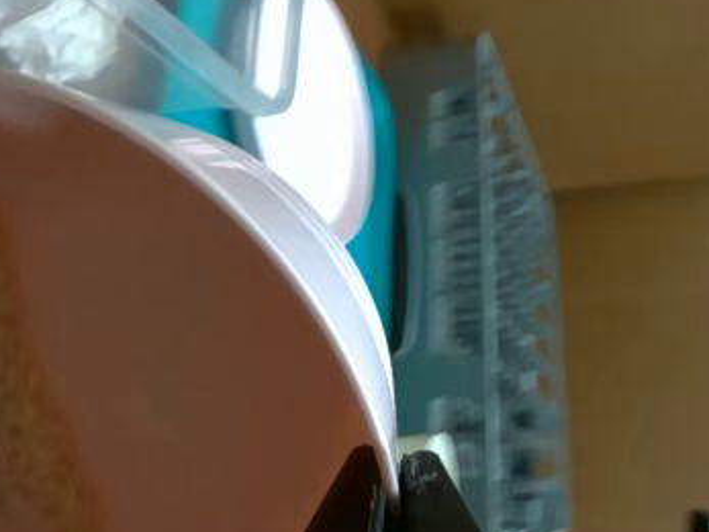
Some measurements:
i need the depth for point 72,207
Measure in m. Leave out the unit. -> 0.127
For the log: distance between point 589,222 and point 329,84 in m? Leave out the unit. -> 0.882
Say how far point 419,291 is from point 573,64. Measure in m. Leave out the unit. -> 0.381
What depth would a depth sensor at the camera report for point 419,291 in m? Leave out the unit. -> 0.575
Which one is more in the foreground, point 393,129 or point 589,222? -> point 393,129
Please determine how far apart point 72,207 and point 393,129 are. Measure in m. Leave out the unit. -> 0.519
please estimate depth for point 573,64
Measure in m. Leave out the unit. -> 0.765
